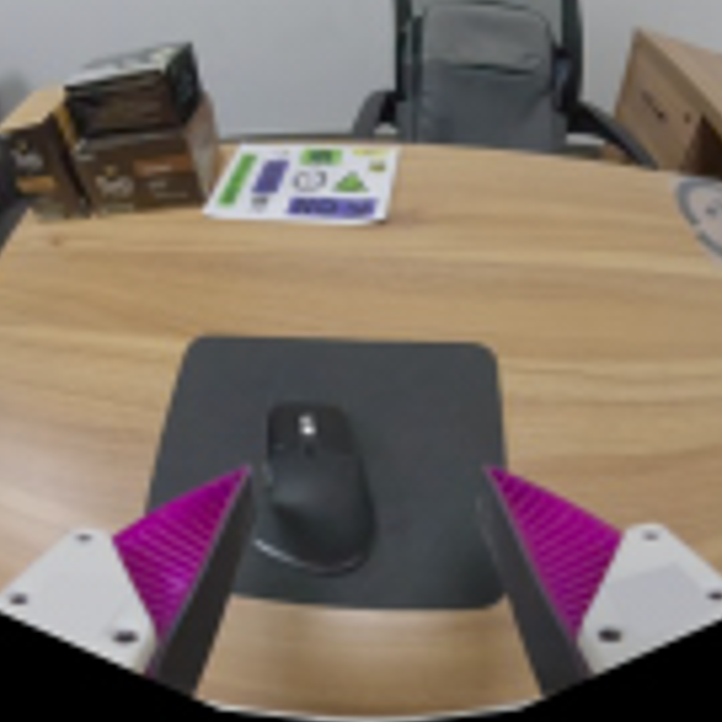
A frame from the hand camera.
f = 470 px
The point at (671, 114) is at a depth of 81.5 cm.
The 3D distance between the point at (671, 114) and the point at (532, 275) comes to 85.7 cm.
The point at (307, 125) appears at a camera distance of 168.0 cm.
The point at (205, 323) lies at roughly 39.9 cm from the camera.
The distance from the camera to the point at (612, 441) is 32.8 cm.
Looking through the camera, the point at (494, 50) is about 72.0 cm away.
